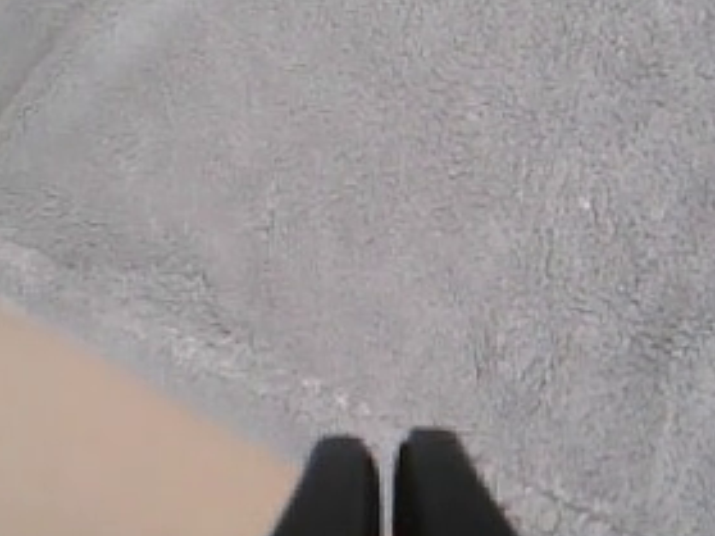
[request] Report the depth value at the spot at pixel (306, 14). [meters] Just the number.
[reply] 0.313
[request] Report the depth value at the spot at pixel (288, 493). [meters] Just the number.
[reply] 0.300
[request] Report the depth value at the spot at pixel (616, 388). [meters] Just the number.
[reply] 0.241
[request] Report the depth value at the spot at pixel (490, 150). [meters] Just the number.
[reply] 0.268
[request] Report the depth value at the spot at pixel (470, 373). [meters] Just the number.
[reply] 0.266
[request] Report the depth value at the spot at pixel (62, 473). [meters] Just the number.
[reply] 0.370
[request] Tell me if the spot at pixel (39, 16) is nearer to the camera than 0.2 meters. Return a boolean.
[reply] False
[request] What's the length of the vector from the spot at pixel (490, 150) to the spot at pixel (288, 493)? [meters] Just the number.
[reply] 0.096
